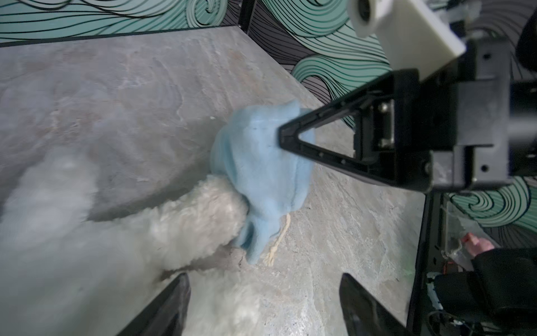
Between the surface at (162, 17) and the surface at (105, 239), the one more in the foreground is the surface at (105, 239).
The estimated depth of the surface at (322, 158) from the camera is 13.7 centimeters.
Seen from the camera, the surface at (208, 235) lies at a depth of 17.9 centimeters.
